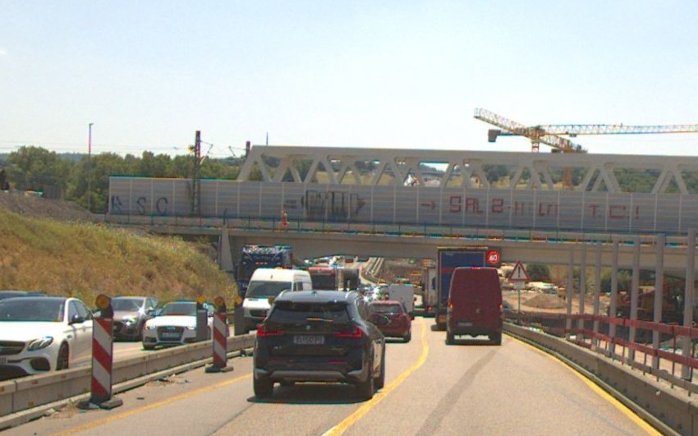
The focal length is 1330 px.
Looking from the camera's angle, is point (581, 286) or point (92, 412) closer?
point (92, 412)

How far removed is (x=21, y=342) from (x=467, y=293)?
2473 centimetres

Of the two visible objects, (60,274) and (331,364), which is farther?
(60,274)

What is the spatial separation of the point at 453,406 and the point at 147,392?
16.9 ft

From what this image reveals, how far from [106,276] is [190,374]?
4852 cm

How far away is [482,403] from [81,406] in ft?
18.7

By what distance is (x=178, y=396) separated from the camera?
67.4 ft

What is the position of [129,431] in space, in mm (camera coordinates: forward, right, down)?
(15061, -2459, 2290)

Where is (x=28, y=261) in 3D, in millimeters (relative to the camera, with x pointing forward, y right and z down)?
(62851, -14712, 1977)

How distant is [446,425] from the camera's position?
16.0 m

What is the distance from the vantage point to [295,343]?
19.4m

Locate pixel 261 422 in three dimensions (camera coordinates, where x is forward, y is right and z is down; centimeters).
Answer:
(1619, -106, 237)

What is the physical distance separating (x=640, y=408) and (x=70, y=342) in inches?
433

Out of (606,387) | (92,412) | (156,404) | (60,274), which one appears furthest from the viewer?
(60,274)

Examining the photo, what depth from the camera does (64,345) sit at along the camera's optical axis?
23986 mm

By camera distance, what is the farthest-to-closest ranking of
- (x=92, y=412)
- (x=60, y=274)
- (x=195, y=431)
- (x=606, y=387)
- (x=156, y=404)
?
(x=60, y=274)
(x=606, y=387)
(x=156, y=404)
(x=92, y=412)
(x=195, y=431)

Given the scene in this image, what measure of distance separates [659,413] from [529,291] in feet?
164

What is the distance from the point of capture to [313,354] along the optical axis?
19362mm

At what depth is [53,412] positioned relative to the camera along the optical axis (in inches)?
671

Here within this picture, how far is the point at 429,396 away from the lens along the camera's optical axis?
2034 centimetres

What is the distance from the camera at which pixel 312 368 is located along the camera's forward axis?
19.3 metres

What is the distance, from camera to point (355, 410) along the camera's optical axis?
1813cm
